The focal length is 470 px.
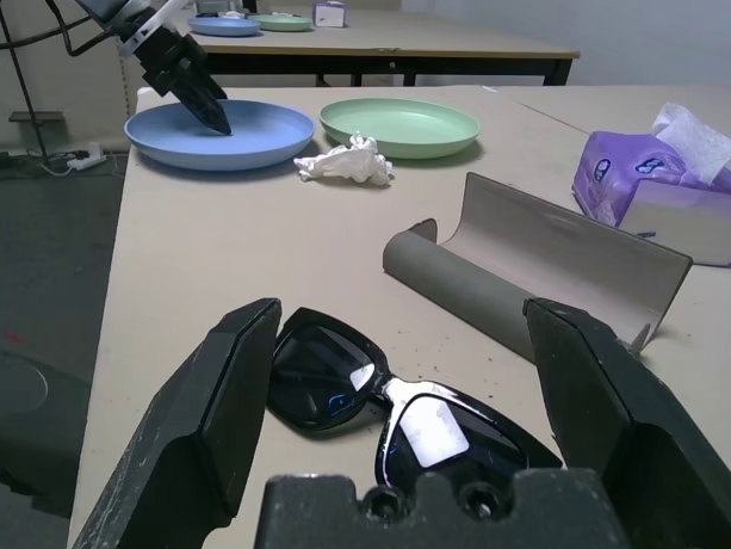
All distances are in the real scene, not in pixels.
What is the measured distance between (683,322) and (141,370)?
31.7 cm

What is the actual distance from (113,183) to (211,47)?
1295 mm

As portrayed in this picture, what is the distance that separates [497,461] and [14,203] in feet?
7.302

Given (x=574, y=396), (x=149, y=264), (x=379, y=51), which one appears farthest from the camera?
(x=379, y=51)

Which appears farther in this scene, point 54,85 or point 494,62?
point 54,85

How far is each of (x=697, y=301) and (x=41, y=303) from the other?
1.561 meters

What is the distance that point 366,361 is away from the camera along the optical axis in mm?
218

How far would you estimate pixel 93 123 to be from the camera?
2.194 m

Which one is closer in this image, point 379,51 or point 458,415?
point 458,415

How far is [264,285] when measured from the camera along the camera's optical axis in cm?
28.8

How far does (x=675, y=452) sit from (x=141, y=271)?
28.4 cm

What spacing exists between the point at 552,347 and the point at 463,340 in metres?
0.159

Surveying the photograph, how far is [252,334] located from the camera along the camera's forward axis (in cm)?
10.2

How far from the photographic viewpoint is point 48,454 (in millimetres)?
369

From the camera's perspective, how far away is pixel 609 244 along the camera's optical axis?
28.9 centimetres

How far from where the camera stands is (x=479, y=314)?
0.272 m

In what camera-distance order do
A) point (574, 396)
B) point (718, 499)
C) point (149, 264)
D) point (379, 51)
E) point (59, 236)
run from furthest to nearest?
point (59, 236), point (379, 51), point (149, 264), point (574, 396), point (718, 499)

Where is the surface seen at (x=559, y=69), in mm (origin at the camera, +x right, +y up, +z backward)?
(588, 621, -1437)

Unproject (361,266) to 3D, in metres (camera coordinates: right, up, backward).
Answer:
(-0.003, 0.006, -0.318)

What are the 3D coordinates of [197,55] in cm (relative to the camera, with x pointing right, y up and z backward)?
(-17.4, 22.6, -48.0)

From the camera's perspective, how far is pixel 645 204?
1.136 ft

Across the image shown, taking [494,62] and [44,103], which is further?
[44,103]

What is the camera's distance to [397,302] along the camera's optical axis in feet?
0.950
